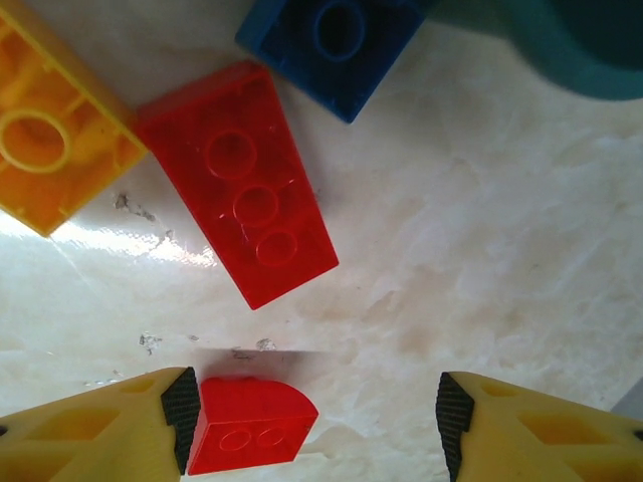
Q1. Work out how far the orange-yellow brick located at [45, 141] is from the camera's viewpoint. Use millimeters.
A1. 83 millimeters.

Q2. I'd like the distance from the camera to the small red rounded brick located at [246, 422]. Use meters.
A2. 0.15 meters.

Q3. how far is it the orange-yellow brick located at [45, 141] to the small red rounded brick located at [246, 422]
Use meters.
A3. 0.12 meters.

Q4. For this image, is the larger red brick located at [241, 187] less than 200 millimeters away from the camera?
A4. Yes.

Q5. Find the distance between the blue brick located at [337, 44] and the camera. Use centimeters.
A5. 10 centimeters.

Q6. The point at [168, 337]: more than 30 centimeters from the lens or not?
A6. No.

